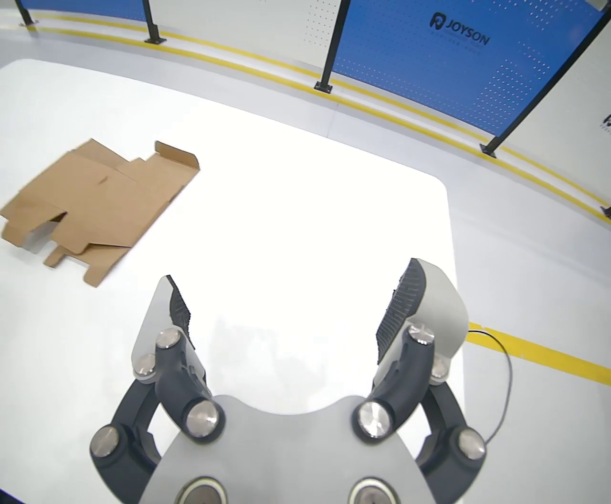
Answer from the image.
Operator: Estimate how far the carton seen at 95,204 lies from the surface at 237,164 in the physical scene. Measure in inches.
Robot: 7.9 inches.
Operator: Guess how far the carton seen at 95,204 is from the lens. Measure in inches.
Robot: 10.8 inches.
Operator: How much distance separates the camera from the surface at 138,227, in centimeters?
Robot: 28.9 centimeters.
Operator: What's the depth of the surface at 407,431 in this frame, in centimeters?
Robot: 22.8 centimeters.
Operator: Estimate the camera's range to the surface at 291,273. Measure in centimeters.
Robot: 29.8 centimeters.
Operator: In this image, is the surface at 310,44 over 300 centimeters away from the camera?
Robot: No.
